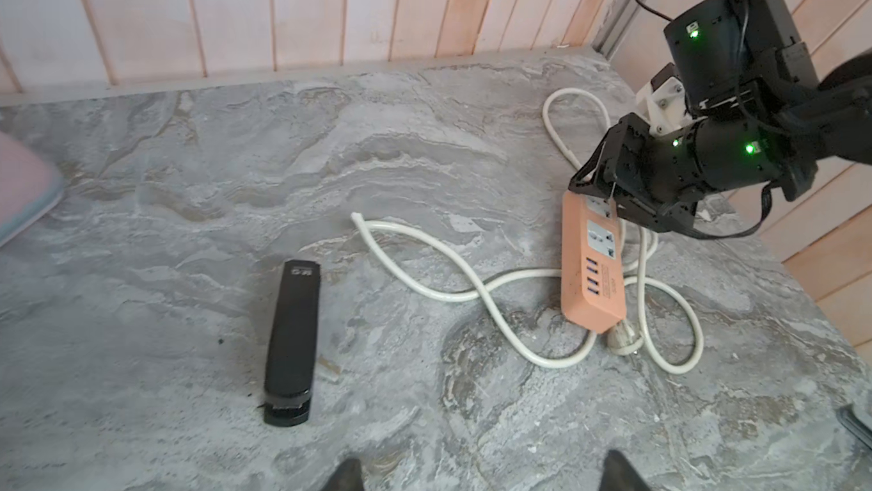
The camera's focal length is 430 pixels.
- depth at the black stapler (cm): 28
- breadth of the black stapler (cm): 3
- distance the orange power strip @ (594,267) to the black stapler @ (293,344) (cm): 25
